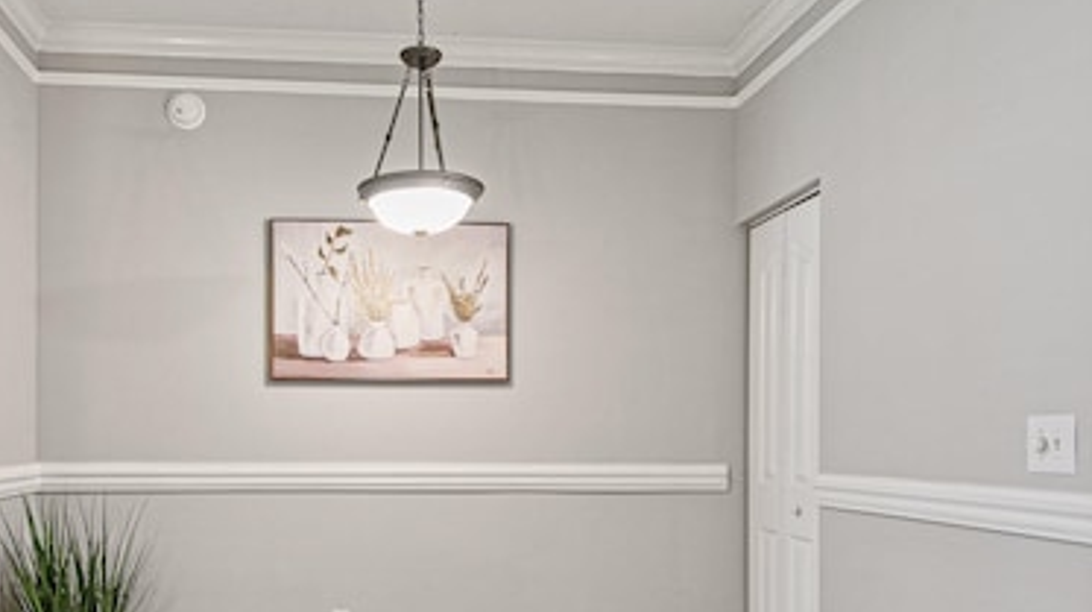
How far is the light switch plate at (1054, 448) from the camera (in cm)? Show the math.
Opposite edges: (1051, 414), (1051, 474)
True span ≈ 13.0 cm
Span in pixels = 474 − 414 = 60 px
Focal length ≈ 940 px
Depth = focal length × true span ÷ span in pixels = 940 × 13.0 ÷ 60 = 203.7 cm
